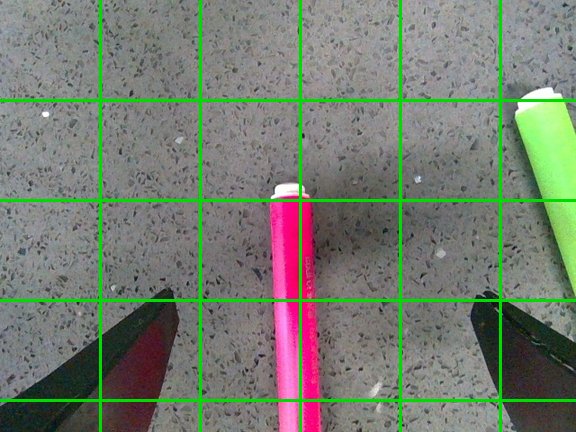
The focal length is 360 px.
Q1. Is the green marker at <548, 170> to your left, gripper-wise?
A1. no

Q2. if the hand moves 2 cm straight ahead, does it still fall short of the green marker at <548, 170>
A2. yes

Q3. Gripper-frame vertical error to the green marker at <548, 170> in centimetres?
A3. 2.3 cm up

